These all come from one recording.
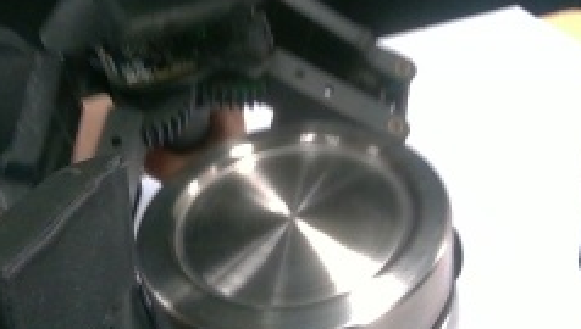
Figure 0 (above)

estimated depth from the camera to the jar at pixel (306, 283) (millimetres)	108
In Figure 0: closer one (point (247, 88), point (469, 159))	point (247, 88)
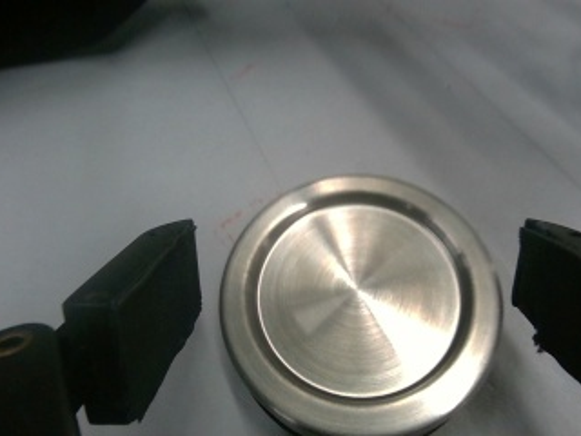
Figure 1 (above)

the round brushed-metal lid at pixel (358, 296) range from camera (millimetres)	100
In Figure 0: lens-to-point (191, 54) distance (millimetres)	150
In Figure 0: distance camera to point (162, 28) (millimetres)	132
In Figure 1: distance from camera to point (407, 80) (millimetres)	166
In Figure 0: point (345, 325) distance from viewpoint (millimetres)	99
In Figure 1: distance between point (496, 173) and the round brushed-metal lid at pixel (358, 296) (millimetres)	75
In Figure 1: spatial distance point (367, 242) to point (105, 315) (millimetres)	67
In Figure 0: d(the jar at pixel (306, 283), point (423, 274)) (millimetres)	23
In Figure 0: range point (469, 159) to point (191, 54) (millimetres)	320
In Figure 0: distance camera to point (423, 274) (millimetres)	105
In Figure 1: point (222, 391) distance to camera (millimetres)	109
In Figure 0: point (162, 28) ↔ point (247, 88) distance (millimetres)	38
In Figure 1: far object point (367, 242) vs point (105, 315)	point (367, 242)
